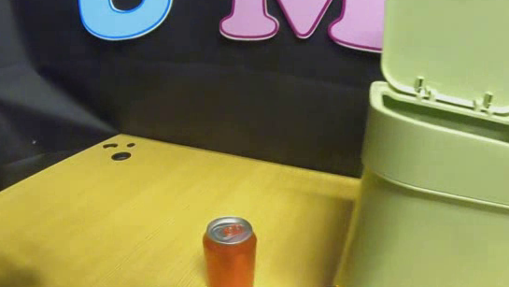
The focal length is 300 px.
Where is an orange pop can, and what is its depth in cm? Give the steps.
Pixel: (231, 240)
Edge pixels: (205, 258), (254, 258)
Size in pixels = 254 - 205 = 49 px
Physical size ~ 5.6 cm
Distance from the camera = focal length * physical size / size in pixels = 300 * 5.6 / 49 = 34.3 cm
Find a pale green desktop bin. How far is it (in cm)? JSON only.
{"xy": [479, 182], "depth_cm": 15.1}
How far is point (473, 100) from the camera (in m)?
0.281
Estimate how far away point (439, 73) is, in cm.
28.8
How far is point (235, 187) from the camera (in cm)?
65.3
